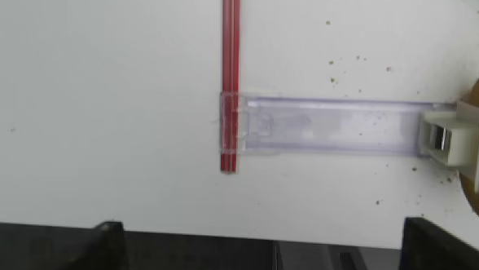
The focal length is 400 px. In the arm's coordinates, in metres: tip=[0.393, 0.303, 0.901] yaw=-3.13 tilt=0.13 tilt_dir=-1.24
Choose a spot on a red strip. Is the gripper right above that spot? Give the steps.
Red strip: pixel (229, 145)
Where the gripper would land: (269, 146)
Error right in the picture ≈ -0.026 m
Error up in the picture ≈ 0.000 m
Picture right, in the arm's axes = (cos(yaw), sin(yaw)) = (cos(-3.13), sin(-3.13)) = (-1.000, -0.012)
Picture up, in the arm's axes = (-sin(yaw), cos(yaw)) = (0.012, -1.000)
Move = error right × picture right + error up × picture up = -0.026 × (-1.000, -0.012) + 0.000 × (0.012, -1.000) = (0.026, 0.000) m
Goal = tip + move = (0.393, 0.303) + (0.026, 0.000) = (0.419, 0.303) m
Length of the move = √(0.026² + 0.000²) = 0.026 m
Lined up (within 0.02 m)? 0.026 ≥ 0.02, so no
